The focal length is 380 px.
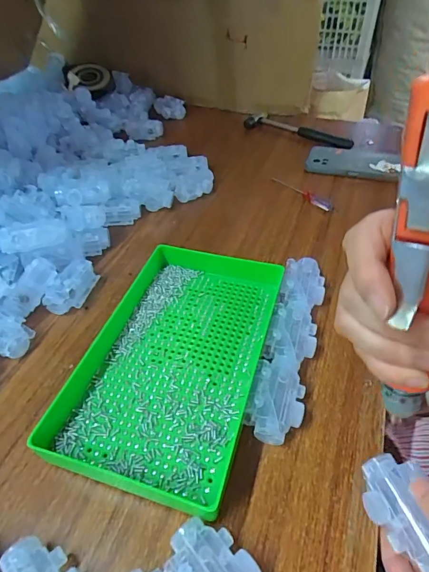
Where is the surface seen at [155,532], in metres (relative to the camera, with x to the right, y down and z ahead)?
(-0.042, 0.175, 0.269)

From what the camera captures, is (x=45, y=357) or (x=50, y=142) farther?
(x=50, y=142)

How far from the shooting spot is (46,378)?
36.2cm

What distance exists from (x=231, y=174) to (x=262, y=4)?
0.294 meters

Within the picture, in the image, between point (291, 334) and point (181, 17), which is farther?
point (181, 17)

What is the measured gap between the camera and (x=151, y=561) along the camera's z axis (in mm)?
258

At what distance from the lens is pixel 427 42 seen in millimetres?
1778

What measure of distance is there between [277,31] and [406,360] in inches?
28.28

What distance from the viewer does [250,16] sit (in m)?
0.660

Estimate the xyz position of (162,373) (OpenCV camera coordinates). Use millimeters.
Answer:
(-47, 80, 345)

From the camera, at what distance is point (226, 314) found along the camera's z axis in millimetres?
394

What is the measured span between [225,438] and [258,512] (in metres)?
0.055

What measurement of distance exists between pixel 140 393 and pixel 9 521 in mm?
127

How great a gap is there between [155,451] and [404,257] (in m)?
0.232

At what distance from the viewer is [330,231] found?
511 mm

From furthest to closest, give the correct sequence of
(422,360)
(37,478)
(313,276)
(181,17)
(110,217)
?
(181,17) → (110,217) → (313,276) → (37,478) → (422,360)

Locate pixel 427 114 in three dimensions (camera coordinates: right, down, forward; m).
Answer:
(0.080, -0.065, 0.143)

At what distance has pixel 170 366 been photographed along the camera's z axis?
0.351 m

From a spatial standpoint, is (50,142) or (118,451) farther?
(50,142)

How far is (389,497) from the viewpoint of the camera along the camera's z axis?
0.841ft

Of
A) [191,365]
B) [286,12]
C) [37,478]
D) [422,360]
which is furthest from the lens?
[286,12]

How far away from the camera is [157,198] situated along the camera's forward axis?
529 mm

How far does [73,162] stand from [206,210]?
0.243 meters
